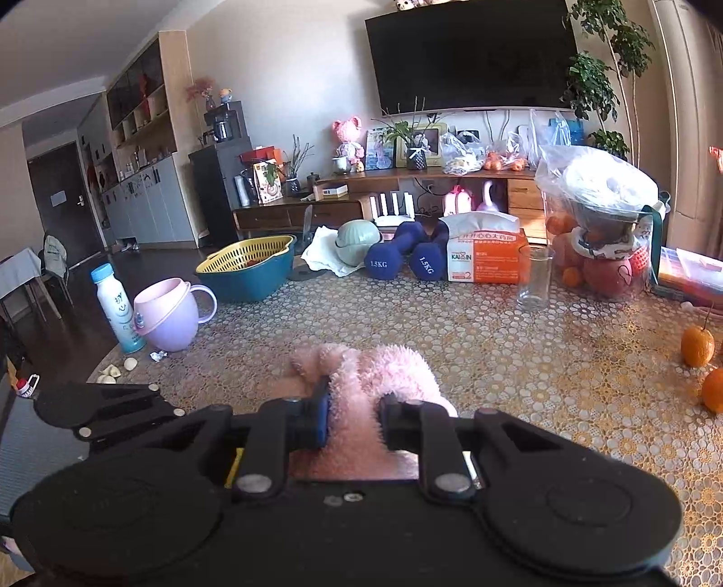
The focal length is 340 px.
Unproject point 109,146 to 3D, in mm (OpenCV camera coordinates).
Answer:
(-3296, -2162, 3198)

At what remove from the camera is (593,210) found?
34.9cm

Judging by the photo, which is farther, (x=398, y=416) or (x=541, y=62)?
(x=541, y=62)

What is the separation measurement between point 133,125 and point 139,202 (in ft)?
3.142

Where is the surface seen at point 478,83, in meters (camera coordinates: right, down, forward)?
(0.650, -1.201, 1.416)

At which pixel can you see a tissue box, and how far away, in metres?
(486,258), 0.475 metres

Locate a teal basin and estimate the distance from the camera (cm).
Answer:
[250,286], 53.9 cm

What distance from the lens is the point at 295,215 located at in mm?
2170

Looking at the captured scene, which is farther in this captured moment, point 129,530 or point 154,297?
point 154,297

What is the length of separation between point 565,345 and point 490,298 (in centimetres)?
14.2

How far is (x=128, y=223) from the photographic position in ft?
11.763

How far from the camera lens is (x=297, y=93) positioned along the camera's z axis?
204.4 cm

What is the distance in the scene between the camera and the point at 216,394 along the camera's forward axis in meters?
0.370

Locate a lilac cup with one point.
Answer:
(170, 317)

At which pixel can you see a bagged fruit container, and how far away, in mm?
(596,225), 371 mm

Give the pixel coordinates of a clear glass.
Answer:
(534, 278)

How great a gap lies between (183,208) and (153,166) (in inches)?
26.39

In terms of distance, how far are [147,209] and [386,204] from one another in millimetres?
2883

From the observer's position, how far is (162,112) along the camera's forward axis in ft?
7.970

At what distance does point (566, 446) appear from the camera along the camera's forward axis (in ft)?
0.205

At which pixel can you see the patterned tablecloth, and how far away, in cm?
(452, 326), 41.9 cm

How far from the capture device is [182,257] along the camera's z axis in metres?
2.775
